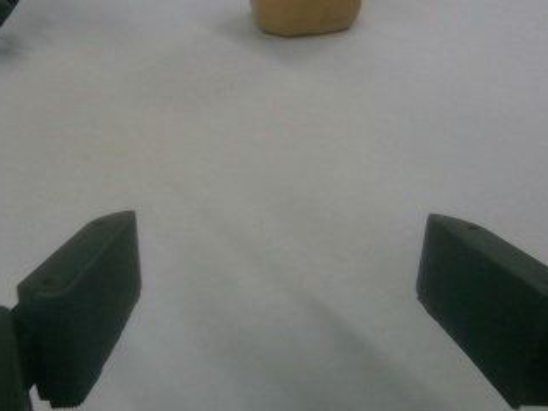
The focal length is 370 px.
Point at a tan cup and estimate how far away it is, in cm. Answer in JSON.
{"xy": [314, 21], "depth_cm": 25.3}
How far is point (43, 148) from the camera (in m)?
0.196
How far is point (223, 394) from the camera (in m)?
0.119
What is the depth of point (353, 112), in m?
0.209
